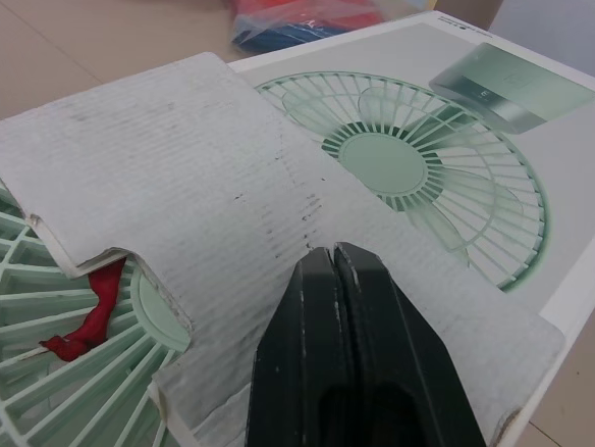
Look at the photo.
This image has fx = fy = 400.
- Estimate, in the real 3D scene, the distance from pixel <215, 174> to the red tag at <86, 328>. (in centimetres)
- Best guess: 5.3 centimetres.
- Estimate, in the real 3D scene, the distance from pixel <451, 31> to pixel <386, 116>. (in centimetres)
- Best guess: 10.1 centimetres.
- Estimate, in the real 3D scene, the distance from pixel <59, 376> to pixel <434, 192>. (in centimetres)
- Best guess: 11.7 centimetres.
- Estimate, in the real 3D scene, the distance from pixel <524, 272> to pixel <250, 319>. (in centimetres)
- Best guess: 8.0 centimetres.
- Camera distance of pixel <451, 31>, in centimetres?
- 21.6 centimetres, roughly.
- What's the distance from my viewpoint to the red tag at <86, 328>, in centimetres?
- Maybe 9.9 centimetres.
